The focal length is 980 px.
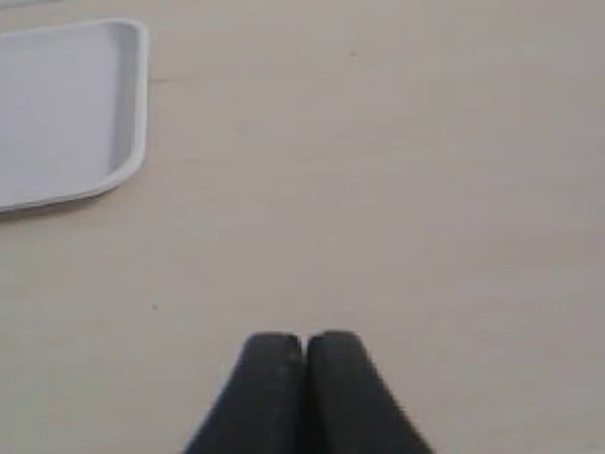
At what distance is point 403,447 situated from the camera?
3.60 inches

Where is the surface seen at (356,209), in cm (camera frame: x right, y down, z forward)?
(2.5, -0.8, 44.9)

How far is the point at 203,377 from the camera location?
378 millimetres

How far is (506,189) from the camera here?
1.471ft

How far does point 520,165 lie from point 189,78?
0.676 feet

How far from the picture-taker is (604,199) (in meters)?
0.434

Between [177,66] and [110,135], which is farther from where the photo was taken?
[177,66]

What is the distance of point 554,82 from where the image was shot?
0.516m

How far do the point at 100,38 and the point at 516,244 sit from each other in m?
0.321

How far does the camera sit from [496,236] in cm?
42.3

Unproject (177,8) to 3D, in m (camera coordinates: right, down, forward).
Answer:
(-0.084, -0.146, 0.645)

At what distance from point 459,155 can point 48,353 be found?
0.691ft

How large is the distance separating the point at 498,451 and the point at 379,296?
0.283ft

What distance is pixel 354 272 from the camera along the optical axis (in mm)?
415

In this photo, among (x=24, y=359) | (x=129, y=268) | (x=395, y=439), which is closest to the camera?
(x=395, y=439)

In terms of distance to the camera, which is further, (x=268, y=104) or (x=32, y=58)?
(x=32, y=58)

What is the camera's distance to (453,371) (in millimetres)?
366

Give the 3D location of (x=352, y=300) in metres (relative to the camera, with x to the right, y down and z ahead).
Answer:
(0.020, 0.030, 0.401)

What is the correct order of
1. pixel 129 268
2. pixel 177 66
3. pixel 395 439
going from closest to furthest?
pixel 395 439
pixel 129 268
pixel 177 66

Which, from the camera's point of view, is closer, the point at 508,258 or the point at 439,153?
the point at 508,258

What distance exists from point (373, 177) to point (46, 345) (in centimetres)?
16.8

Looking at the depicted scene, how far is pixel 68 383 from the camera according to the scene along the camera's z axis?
0.384 metres

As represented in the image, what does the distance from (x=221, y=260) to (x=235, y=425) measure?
0.337 meters
